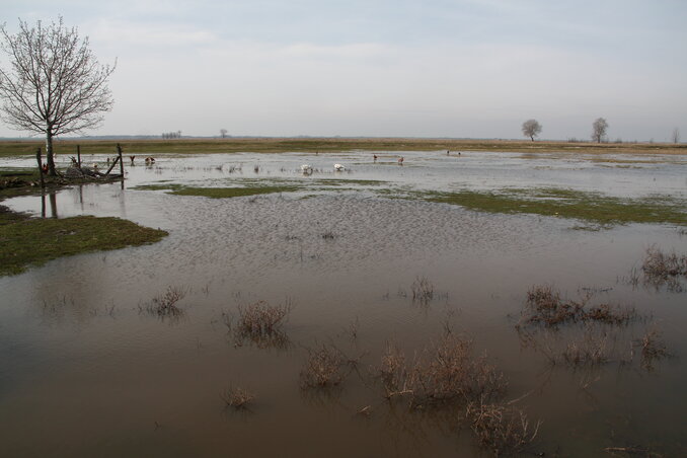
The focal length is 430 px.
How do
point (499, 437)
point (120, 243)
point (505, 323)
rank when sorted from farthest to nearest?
point (120, 243) > point (505, 323) > point (499, 437)

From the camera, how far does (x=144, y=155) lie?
7019 centimetres

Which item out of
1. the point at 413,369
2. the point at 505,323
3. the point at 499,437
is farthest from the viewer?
the point at 505,323

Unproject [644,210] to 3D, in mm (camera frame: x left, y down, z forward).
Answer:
(-16207, -1008, 23203)

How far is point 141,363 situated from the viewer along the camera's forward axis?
758cm

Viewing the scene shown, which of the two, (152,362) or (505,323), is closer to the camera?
(152,362)

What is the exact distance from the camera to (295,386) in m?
6.95

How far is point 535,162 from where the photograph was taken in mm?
63188

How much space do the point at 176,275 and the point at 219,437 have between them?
7.16 metres

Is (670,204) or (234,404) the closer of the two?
(234,404)

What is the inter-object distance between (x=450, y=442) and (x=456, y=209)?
1821 centimetres

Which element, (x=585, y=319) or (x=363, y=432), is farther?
(x=585, y=319)

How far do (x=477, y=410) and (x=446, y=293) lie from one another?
501 centimetres

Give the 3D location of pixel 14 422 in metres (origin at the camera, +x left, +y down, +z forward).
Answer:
(4.56, 2.67, 5.98)

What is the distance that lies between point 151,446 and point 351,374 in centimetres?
316

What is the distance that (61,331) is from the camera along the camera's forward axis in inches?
340

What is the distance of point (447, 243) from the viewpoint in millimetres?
16078

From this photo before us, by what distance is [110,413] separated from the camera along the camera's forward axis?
6211 millimetres

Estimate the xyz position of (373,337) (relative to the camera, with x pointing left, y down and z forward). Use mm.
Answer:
(-600, 2185, 8656)

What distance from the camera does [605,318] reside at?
9602 mm

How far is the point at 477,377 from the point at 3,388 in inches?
295

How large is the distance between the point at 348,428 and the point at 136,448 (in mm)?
2762

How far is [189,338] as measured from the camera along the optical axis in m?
8.51
